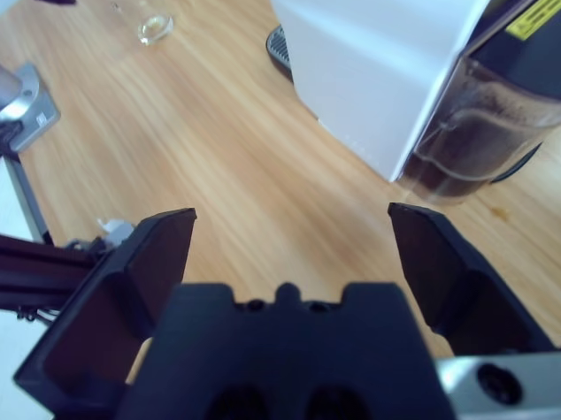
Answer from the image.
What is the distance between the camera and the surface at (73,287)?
approx. 26 cm

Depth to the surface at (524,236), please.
approx. 26 cm

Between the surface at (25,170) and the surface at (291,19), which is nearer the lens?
the surface at (291,19)

